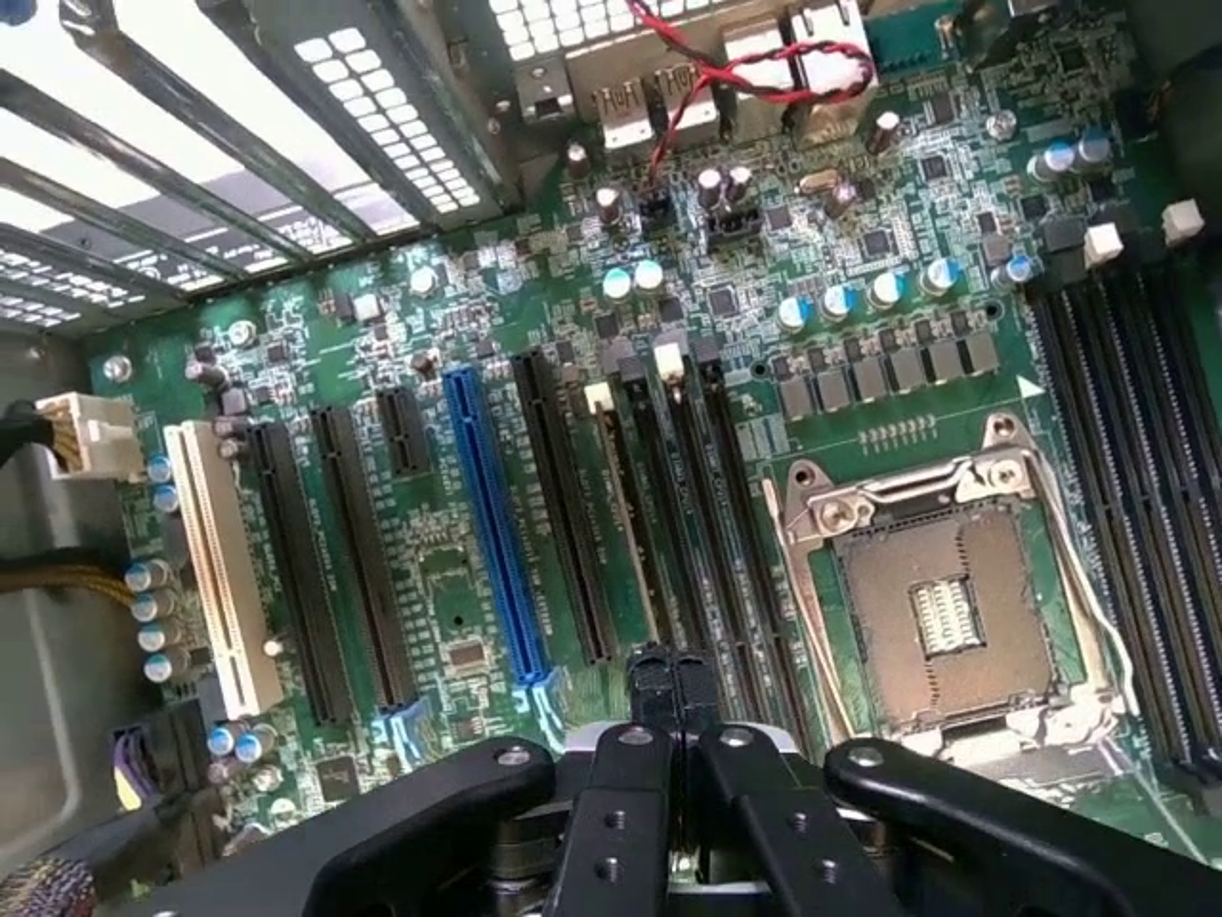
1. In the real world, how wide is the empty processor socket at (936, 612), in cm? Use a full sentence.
Side to side, the width of the empty processor socket at (936, 612) is about 4.7 centimetres.
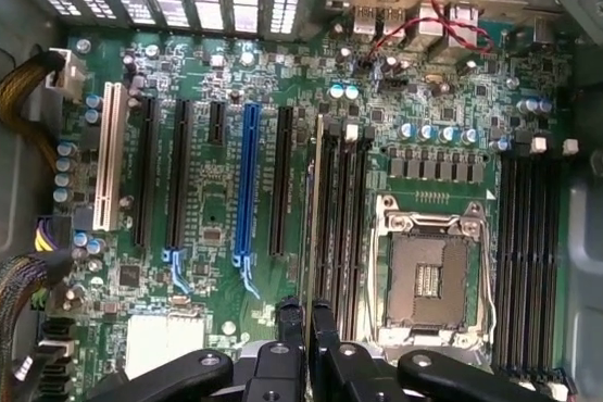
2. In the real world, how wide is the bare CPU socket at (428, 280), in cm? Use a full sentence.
Side to side, the width of the bare CPU socket at (428, 280) is about 4.7 centimetres.
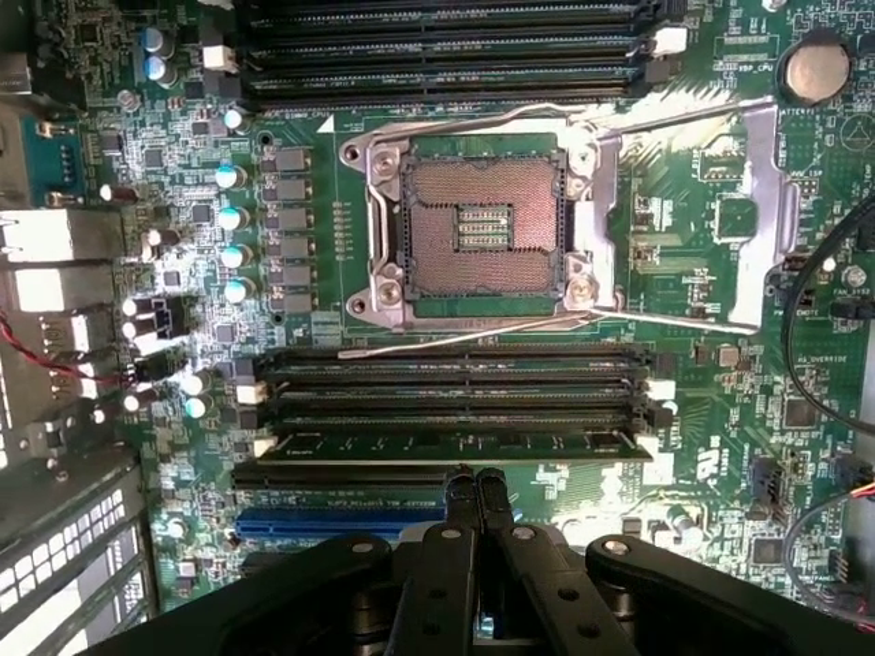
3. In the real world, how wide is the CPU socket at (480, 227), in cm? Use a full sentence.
Side to side, the width of the CPU socket at (480, 227) is about 5.9 centimetres.
